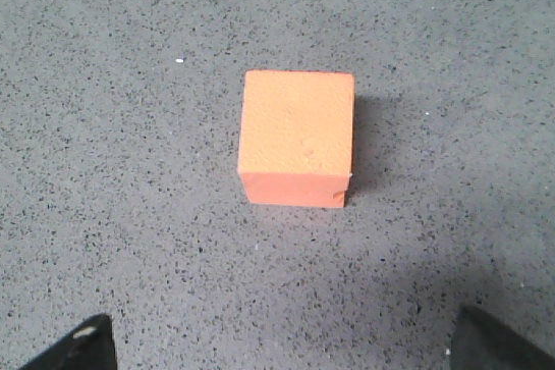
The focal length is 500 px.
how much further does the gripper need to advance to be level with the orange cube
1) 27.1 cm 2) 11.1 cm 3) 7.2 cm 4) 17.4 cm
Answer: 4
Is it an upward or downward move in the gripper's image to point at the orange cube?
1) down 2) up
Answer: 2
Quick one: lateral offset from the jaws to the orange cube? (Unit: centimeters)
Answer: 0.4 cm right
